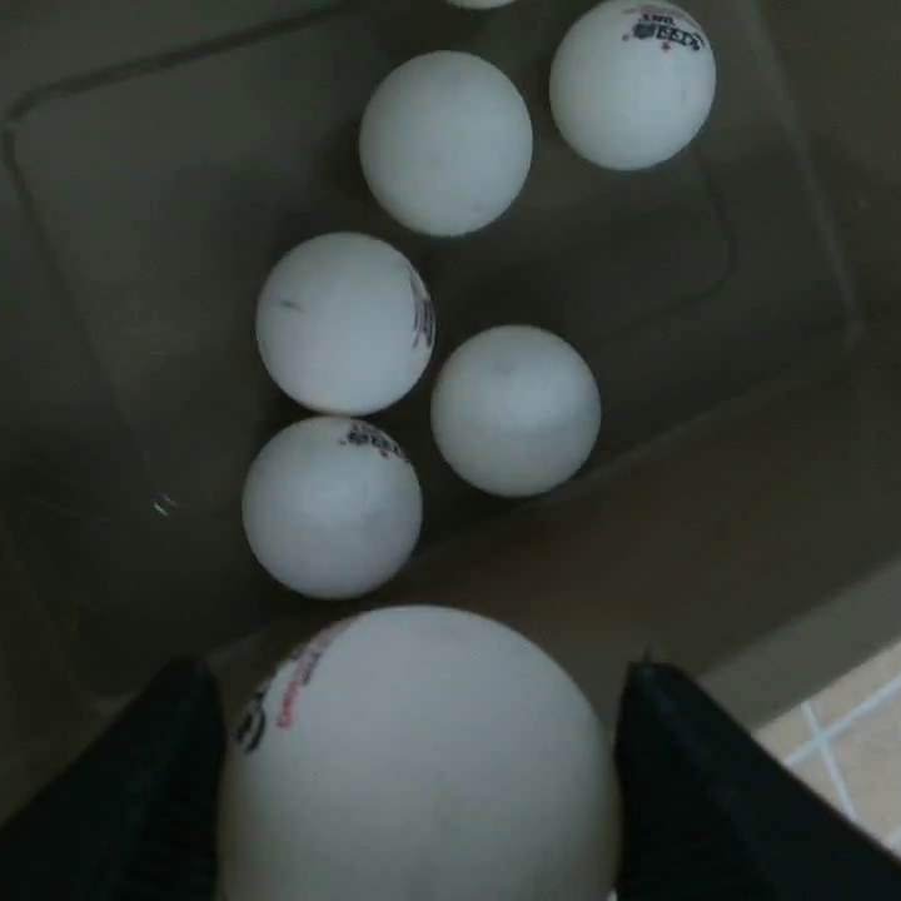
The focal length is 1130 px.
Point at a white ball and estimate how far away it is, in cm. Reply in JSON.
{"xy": [421, 777], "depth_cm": 9.8}
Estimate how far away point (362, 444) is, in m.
0.245
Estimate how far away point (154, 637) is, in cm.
25.6
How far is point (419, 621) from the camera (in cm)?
11.2
